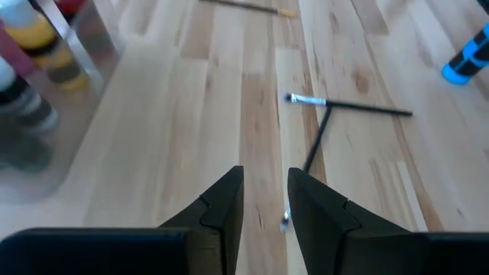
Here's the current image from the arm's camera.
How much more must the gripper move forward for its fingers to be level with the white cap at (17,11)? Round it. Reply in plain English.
The approach-axis offset between the TCP and the white cap at (17,11) is 5 in.
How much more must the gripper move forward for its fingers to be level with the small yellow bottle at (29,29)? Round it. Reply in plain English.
The approach-axis offset between the TCP and the small yellow bottle at (29,29) is 6 in.
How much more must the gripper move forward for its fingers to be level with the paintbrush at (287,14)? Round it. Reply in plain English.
The approach-axis offset between the TCP and the paintbrush at (287,14) is 13 in.
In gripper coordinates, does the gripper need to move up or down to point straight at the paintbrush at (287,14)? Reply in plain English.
For pointing at the paintbrush at (287,14), the required vertical shift in the tool frame is up.
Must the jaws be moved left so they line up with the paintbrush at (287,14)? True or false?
False
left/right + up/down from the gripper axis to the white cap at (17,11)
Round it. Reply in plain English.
The in-plane displacement from the gripper axis to the white cap at (17,11) amounts to 8 in left and 3 in up.
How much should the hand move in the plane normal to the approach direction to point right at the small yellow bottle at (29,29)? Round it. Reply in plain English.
To center the small yellow bottle at (29,29) on the tool axis, the gripper moves 8 in left and 3 in up.
